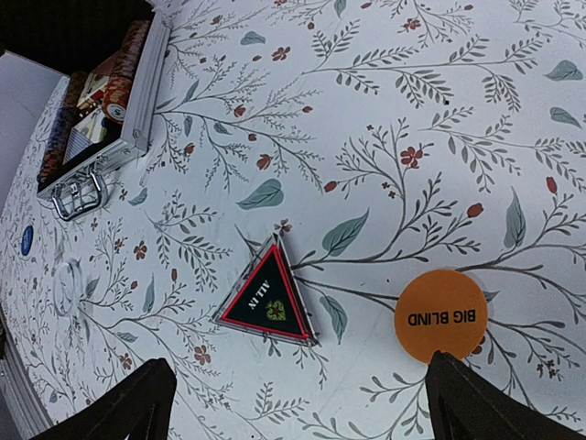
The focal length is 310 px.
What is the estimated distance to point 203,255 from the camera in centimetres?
21.0

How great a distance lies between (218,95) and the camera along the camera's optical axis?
9.82 inches

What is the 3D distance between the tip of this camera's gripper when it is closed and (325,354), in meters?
0.072

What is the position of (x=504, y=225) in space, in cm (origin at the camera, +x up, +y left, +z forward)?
(-0.4, -11.0, 13.9)

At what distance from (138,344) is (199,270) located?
0.088m

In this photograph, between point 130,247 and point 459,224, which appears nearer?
point 459,224

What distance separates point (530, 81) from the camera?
0.147m

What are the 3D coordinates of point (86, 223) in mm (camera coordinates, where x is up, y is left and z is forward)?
(-5, 227, 290)

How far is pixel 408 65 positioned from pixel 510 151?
0.089 m

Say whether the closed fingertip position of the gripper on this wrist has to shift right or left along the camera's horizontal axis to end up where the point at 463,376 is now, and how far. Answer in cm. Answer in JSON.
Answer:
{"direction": "right", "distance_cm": 4.8}

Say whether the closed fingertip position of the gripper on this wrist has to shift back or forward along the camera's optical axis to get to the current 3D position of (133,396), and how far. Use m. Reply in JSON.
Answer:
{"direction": "back", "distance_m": 0.022}

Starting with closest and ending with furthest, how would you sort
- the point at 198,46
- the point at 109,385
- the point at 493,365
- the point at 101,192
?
1. the point at 493,365
2. the point at 109,385
3. the point at 101,192
4. the point at 198,46

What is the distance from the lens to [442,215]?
15.4 cm

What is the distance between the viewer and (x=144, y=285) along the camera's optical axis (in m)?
0.228

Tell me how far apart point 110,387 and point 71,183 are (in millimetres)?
214

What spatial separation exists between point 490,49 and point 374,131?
0.351ft

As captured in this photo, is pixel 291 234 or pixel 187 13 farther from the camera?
pixel 187 13

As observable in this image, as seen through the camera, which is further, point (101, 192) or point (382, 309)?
point (101, 192)

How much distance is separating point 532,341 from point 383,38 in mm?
218

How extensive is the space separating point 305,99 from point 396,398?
7.74 inches

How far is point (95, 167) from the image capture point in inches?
10.18

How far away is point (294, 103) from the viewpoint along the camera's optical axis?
0.214m

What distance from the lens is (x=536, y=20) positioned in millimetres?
152

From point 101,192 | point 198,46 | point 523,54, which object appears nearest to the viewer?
point 523,54

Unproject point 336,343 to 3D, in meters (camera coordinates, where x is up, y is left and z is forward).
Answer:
(-0.068, -0.023, 0.159)

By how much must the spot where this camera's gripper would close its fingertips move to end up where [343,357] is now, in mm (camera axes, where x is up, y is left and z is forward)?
(-23, -25, 62)

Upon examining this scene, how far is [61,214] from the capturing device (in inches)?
11.76
